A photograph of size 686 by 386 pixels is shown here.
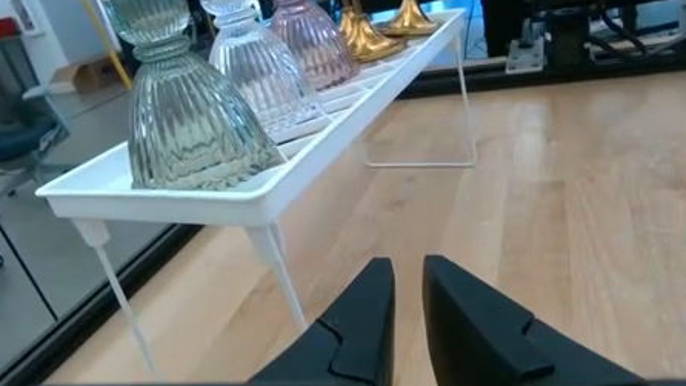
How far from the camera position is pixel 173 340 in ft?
1.203

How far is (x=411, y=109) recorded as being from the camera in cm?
69.7

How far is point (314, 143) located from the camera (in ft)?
0.663

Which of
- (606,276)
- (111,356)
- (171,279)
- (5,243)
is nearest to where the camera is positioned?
(606,276)

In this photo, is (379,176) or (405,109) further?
(405,109)

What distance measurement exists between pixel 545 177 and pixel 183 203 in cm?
35.7

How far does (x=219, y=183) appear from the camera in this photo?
0.672ft

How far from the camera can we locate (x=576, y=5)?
63.4cm

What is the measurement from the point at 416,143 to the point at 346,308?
20.43 inches

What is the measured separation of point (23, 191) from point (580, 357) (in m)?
4.116

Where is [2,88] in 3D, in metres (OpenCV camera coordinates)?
(-2.187, -0.673, 3.221)

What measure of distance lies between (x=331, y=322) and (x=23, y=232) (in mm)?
3297

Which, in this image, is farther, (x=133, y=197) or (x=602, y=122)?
(x=602, y=122)

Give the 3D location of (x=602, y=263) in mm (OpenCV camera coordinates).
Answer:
(174, 48, 330)

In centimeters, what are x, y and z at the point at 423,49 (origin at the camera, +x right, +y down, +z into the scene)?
(5.6, -9.9, 34.1)

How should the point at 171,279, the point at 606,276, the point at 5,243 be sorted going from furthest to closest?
the point at 5,243, the point at 171,279, the point at 606,276

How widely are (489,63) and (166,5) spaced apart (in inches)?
25.04

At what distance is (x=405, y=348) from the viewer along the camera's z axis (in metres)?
0.306

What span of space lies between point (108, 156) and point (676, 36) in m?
0.700

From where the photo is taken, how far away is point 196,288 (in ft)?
1.379

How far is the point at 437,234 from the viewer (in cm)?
40.8

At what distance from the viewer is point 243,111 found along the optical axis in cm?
21.8

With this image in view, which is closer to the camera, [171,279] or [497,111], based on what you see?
[171,279]
